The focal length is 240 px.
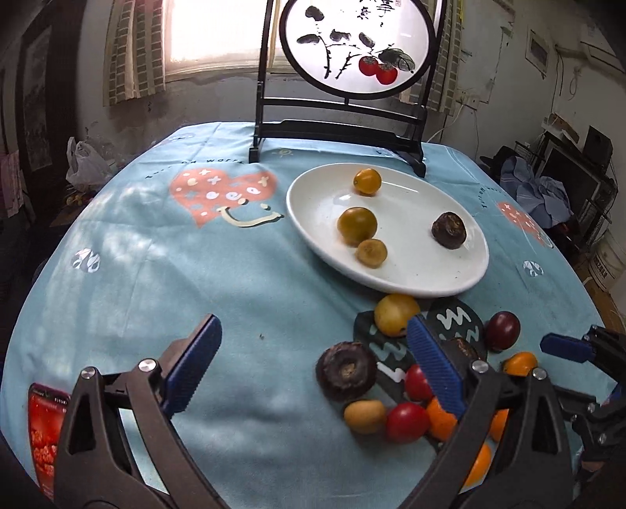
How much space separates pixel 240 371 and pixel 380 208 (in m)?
0.265

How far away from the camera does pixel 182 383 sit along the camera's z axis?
66 mm

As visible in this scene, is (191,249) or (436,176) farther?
(436,176)

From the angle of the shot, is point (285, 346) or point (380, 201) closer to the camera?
point (285, 346)

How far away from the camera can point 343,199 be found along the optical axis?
324 mm

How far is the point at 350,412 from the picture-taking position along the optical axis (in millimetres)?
125

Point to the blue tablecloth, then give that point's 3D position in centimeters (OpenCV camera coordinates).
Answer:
[156,274], at (-15.1, 2.5, 19.5)

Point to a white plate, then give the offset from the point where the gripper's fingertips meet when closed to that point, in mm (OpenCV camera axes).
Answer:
(391,274), offset (77, -9, 98)

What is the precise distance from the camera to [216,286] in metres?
0.198

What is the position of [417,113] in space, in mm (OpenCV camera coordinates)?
(231, -298, 437)

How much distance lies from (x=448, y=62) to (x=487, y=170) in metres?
0.667

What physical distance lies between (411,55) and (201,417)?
591 mm

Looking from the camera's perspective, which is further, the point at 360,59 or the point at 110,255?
the point at 360,59

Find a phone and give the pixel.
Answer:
[45,430]

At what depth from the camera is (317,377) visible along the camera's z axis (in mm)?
148

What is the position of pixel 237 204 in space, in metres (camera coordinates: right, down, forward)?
(-0.094, -0.054, 0.287)

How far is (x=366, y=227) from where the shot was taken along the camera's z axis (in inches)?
9.32

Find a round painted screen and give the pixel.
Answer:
[358,42]

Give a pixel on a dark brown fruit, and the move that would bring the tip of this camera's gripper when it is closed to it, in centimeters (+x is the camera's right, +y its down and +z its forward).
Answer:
[448,229], offset (17.0, -5.8, 13.8)

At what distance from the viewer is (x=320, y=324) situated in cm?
18.8

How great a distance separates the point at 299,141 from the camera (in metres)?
0.501

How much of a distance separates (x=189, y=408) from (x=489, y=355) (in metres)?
0.264
